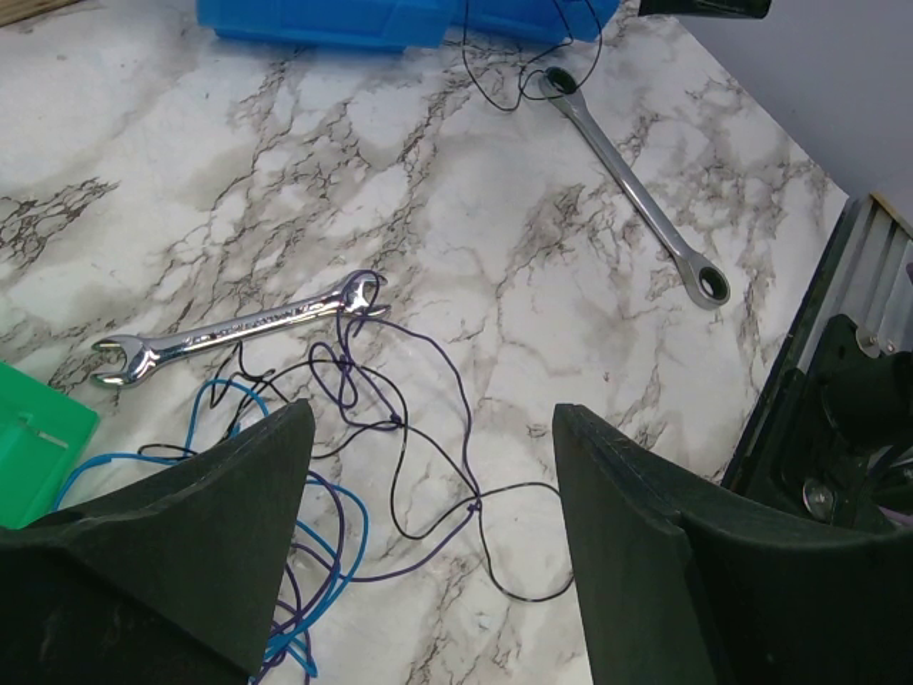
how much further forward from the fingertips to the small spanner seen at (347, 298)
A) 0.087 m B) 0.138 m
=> B
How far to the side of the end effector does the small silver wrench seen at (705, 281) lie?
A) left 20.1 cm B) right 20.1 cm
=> B
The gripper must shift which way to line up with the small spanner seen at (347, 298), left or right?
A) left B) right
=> A
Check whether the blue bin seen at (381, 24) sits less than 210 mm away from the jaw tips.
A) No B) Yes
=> A
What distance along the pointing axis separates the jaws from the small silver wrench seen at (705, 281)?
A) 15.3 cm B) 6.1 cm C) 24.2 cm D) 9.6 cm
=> C
